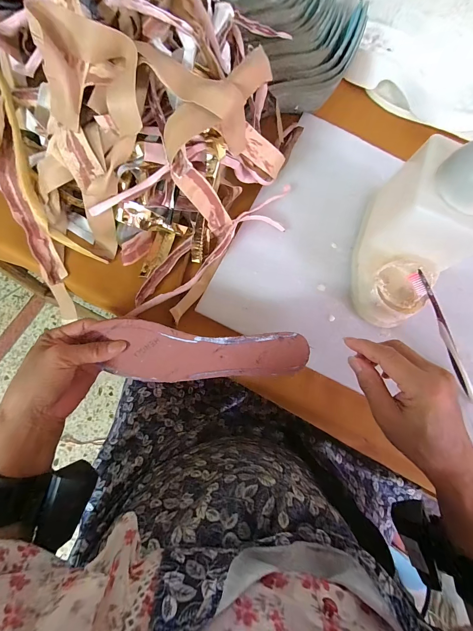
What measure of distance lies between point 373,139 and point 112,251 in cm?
50.2

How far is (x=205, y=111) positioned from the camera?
244mm

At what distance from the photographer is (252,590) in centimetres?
17.1

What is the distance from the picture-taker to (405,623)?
0.544 ft

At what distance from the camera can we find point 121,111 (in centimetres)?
23.7

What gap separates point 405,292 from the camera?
0.360 metres

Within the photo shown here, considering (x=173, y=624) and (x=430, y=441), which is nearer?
(x=173, y=624)

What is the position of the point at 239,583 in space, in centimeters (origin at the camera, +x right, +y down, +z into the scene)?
(0.2, 16.4, 17.1)

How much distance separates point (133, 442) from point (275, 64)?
1.840 feet

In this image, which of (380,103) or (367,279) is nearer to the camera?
(367,279)

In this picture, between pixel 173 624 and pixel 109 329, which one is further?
pixel 109 329

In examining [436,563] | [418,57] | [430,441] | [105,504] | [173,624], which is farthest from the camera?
[418,57]

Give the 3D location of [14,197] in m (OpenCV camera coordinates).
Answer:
(-0.241, -0.129, 0.302)

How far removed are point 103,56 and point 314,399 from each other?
0.408 metres

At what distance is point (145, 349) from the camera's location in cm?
28.8

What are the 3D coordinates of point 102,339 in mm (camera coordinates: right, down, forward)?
(-138, 24, 286)

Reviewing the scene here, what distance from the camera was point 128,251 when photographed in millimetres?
322

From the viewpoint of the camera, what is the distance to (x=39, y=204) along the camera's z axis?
1.008 ft

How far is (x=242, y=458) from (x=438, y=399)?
205mm

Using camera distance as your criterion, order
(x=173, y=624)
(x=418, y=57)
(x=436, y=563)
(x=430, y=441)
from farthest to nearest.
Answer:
(x=418, y=57) → (x=436, y=563) → (x=430, y=441) → (x=173, y=624)

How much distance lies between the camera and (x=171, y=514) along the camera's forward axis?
0.260 meters

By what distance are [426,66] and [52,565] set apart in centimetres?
78.0

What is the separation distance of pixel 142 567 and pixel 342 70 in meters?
0.583
